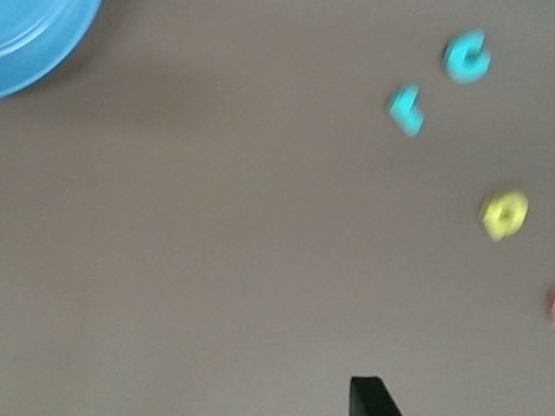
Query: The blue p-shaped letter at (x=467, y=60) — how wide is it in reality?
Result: Around 0.026 metres across.
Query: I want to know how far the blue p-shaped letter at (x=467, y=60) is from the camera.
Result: Looks like 0.368 metres.
